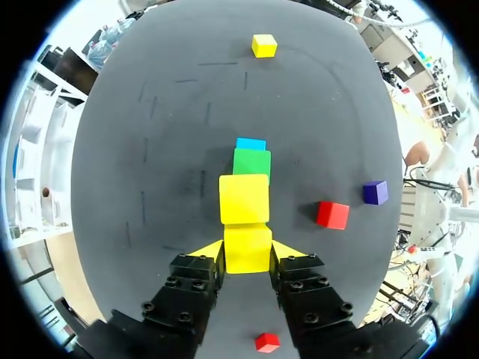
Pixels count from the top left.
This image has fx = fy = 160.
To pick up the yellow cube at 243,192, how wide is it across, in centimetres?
3.0 cm
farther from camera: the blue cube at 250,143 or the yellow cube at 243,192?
The blue cube
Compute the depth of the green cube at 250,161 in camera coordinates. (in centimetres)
12.6 cm
